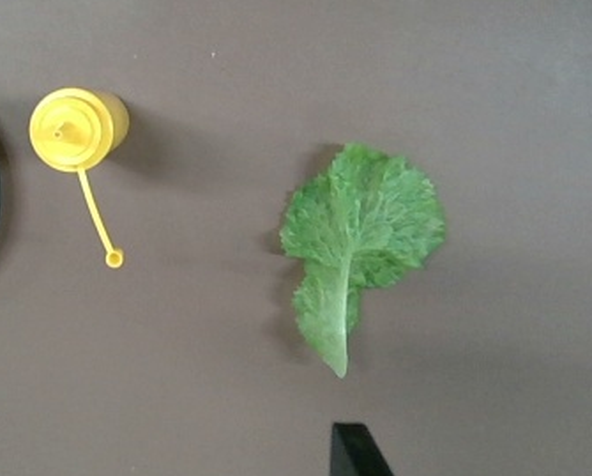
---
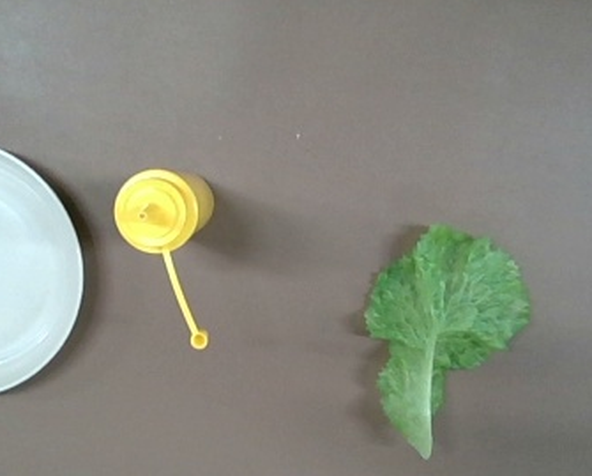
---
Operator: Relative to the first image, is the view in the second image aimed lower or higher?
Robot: higher
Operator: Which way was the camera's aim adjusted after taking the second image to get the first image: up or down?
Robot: down
